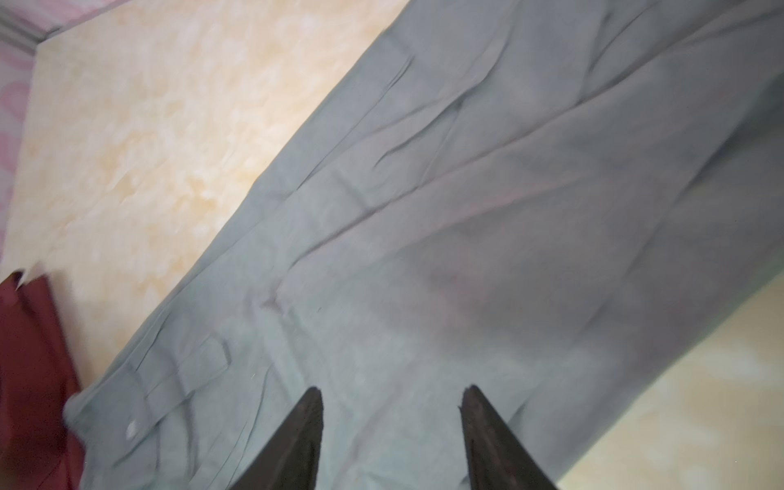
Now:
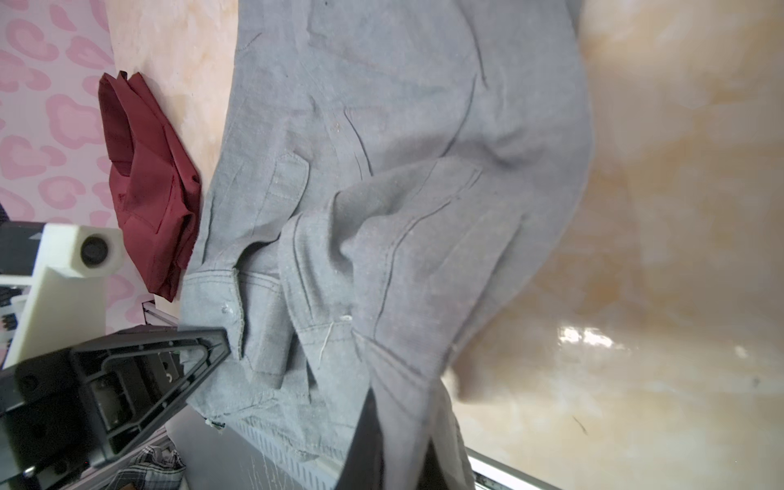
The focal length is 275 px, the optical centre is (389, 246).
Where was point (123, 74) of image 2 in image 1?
[16, 277]
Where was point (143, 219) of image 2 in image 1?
out of view
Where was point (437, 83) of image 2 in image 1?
out of view
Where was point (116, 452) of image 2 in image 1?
moved
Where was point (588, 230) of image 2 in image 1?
out of view
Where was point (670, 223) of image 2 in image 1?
out of view
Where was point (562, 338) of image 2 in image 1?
out of view
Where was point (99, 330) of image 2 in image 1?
out of view
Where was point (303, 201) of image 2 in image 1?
out of view
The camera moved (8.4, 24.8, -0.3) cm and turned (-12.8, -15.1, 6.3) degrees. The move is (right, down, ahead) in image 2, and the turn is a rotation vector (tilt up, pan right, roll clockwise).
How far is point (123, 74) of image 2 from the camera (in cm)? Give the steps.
In image 1: (16, 277)
Lens distortion: small, but non-square pixels can throw off triangulation
Estimated depth: about 43.6 cm
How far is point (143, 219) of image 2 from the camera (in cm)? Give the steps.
In image 1: out of view, so can't triangulate
Estimated depth: about 41.3 cm
